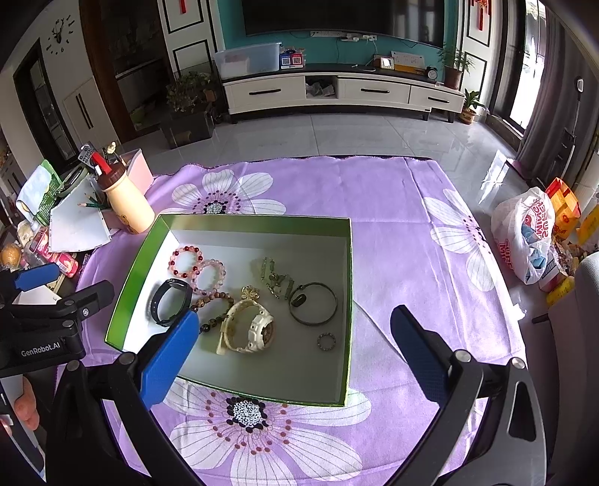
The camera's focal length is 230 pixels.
<question>Given 490 mm, is the white watch seen at column 251, row 329 nearer the camera than that?</question>
<answer>yep</answer>
<question>Quick check: how far is the white watch seen at column 251, row 329 from the gold brooch seen at column 250, row 292? Report lengths in millimeters. Leave out the unit.</question>
<answer>67</answer>
<question>Which of the point at column 263, row 135 and the green box seen at column 135, row 273 is at the front, depth-wise?</question>
<answer>green box seen at column 135, row 273</answer>
<question>Camera-to-brown lid seen at column 113, row 175 range? Report lengths in millimeters. Leave out the unit.</question>
<answer>289</answer>
<question>depth of the gold brooch seen at column 250, row 292
Report lengths in millimeters. Leave out the unit.</question>
<answer>286</answer>
<question>Is the point at column 317, row 171 farther from the camera than the point at column 268, row 90, or is it the other way around?</question>
<answer>point at column 268, row 90</answer>
<question>From the camera's viewpoint, is the point at column 366, row 54 closer in than the point at column 489, row 181?</question>
<answer>nope</answer>
